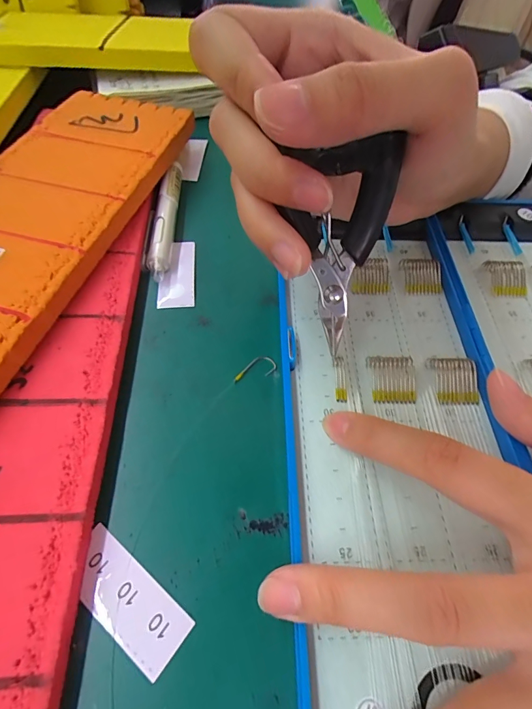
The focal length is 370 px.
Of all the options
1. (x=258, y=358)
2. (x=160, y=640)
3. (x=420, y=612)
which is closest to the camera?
(x=420, y=612)

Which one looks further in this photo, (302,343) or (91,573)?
(302,343)

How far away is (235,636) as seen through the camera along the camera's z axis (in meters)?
0.12

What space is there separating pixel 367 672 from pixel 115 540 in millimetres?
89

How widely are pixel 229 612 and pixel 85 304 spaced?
5.26 inches

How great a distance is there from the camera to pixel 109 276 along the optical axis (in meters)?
0.17

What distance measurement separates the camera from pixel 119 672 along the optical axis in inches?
4.31

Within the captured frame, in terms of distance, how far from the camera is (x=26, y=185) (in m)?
0.18

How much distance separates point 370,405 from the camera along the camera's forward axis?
15.4 cm

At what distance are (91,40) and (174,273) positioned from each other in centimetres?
28.6

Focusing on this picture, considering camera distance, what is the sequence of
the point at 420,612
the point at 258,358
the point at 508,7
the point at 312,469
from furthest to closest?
the point at 508,7 > the point at 258,358 > the point at 312,469 > the point at 420,612

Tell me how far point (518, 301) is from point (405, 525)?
13.1 centimetres

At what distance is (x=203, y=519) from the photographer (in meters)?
0.13

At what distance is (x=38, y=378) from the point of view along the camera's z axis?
14.4 centimetres

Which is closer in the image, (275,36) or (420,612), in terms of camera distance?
(420,612)

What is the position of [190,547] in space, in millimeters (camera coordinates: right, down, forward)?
(-26, 67, 127)

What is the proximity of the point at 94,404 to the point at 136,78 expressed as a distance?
0.25 metres

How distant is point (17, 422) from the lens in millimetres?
135

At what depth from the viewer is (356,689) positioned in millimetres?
108

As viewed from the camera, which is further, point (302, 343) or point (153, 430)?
point (302, 343)

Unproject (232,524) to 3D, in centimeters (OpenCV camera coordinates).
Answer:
(-1.2, 6.1, 13.2)

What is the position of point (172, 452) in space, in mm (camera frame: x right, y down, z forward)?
(-37, 38, 144)

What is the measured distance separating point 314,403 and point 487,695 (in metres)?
0.10
